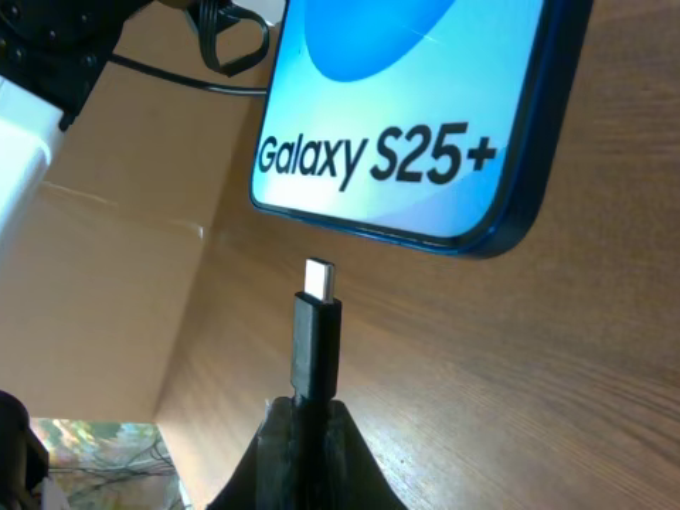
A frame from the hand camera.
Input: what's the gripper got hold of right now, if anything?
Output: a black USB cable plug
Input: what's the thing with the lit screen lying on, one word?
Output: table
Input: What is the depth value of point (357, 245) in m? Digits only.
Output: 0.503
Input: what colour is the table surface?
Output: brown
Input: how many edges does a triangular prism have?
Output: A triangular prism has nine edges.
